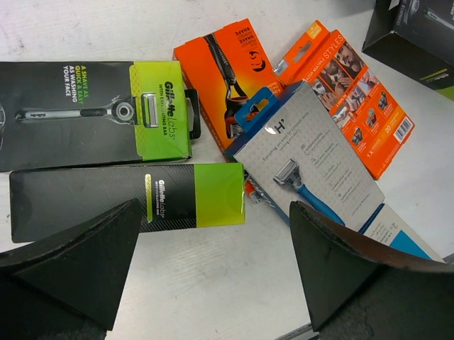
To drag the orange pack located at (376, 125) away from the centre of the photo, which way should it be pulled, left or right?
right

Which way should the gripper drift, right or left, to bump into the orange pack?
right

